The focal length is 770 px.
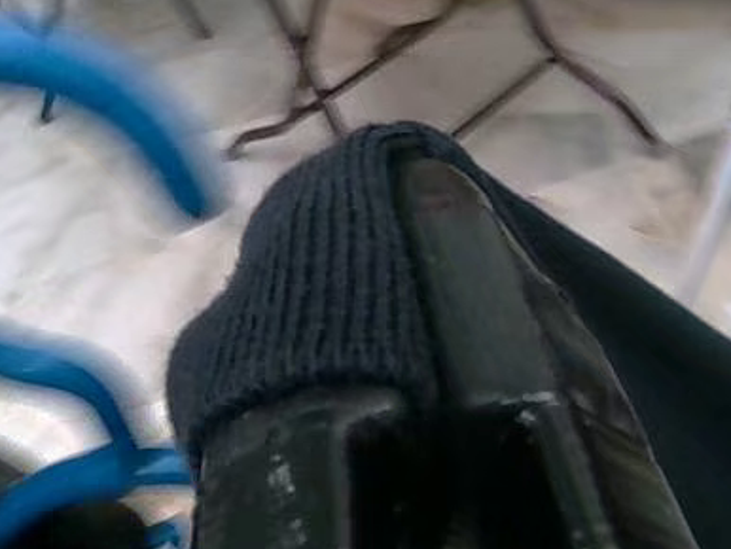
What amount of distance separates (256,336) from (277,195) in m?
0.017

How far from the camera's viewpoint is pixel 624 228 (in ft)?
3.122

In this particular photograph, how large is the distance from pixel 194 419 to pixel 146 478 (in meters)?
0.059

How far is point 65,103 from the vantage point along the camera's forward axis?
7.5 centimetres

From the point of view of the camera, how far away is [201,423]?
0.234 feet

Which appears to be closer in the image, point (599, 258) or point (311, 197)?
point (311, 197)

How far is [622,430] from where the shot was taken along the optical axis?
77 millimetres

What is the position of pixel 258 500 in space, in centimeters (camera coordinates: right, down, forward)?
(-0.9, 1.9, 6.5)

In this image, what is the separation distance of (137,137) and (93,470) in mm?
73

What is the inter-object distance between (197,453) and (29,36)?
0.146ft

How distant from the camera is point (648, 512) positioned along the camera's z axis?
72 millimetres

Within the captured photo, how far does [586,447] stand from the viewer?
0.073 m

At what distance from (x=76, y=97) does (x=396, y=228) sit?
0.035m

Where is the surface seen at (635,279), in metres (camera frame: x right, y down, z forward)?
(0.040, 0.001, 0.116)

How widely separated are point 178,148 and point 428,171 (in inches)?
1.01

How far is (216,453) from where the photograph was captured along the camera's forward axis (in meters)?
0.070

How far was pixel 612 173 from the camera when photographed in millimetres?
974

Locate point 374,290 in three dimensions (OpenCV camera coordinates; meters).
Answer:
(0.001, 0.001, 0.068)

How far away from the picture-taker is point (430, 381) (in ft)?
0.231
